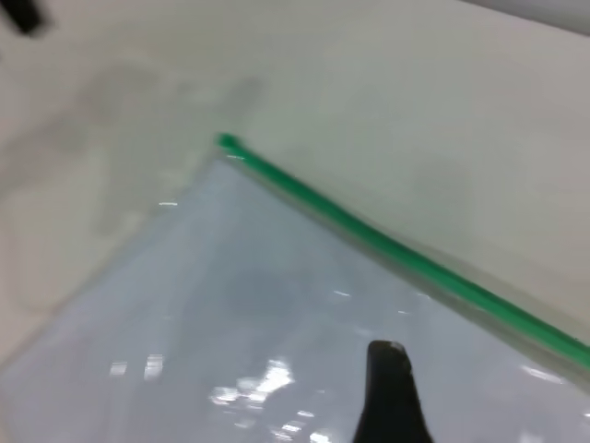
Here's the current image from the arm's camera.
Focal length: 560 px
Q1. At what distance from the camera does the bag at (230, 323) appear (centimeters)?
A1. 33.1 cm

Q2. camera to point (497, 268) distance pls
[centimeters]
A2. 29.4 cm

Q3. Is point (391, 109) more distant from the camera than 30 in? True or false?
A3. false

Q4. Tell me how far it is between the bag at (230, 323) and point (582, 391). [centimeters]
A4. 18.4 cm

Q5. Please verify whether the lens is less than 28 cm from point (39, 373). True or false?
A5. false

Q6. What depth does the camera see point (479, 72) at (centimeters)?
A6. 36.3 cm

